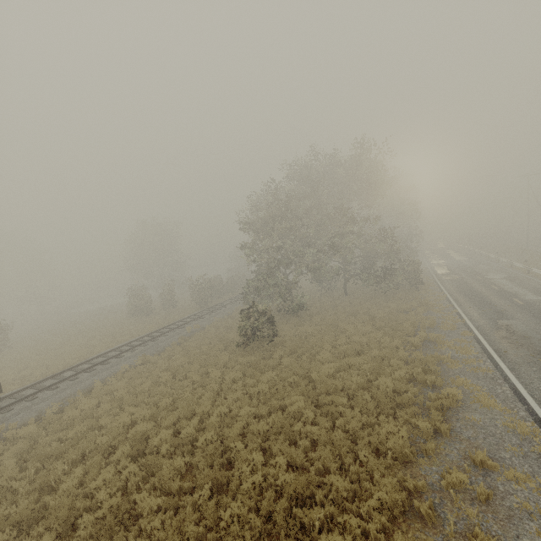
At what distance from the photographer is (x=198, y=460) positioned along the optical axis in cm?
844

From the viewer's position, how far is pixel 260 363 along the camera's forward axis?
15.1 m

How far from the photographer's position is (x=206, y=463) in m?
8.54

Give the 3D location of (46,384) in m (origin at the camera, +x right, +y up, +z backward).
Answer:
(-13.20, -6.69, -15.91)

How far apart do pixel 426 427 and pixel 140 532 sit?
8484mm

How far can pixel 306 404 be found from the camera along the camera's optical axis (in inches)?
414

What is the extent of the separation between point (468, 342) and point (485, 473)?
8938mm

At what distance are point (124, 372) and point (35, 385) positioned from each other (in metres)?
4.67

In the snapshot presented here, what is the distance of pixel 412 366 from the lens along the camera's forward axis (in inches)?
499

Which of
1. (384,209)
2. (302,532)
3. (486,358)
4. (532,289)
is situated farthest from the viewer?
(384,209)

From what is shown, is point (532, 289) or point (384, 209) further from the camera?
point (384, 209)

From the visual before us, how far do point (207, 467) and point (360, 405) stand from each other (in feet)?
18.3

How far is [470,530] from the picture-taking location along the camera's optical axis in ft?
18.6

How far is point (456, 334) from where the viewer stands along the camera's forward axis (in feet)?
50.9

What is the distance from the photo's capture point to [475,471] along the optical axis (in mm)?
6965

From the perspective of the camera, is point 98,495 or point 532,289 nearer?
point 98,495

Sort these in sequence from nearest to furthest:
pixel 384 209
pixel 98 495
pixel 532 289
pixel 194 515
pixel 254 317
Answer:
1. pixel 194 515
2. pixel 98 495
3. pixel 254 317
4. pixel 532 289
5. pixel 384 209

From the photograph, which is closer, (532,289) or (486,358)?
(486,358)

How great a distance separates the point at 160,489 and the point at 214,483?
1.82 meters

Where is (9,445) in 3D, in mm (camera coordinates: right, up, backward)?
(-10665, -7139, -11062)

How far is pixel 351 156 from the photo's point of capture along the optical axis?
26.2 meters

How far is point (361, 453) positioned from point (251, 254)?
16168mm
